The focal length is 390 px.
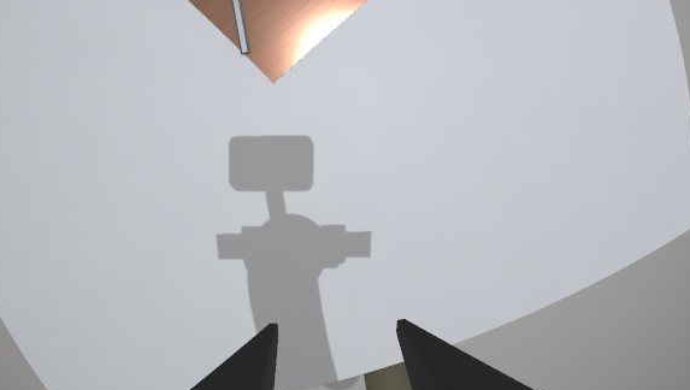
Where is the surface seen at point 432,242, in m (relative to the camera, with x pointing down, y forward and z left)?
(0.045, 0.371, -0.086)

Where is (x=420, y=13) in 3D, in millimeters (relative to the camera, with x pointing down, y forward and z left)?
(-163, 320, -71)

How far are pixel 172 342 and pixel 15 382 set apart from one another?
1.570 metres

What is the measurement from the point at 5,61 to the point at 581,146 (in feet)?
2.048

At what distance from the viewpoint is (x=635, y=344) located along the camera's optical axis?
1279 mm

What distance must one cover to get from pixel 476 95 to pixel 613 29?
0.200m

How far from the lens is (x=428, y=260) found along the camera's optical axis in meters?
0.375

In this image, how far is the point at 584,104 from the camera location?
0.351 meters

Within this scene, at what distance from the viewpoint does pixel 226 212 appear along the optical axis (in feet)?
1.142

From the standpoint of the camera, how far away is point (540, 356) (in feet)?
4.020

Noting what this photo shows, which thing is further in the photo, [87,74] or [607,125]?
[607,125]

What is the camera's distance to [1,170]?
1.028ft

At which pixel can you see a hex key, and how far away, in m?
(236, 9), 0.298 m

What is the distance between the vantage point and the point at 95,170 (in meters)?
0.326

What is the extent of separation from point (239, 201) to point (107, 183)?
13.7 cm

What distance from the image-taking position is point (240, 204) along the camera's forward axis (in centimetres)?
34.7

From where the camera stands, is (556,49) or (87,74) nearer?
(87,74)
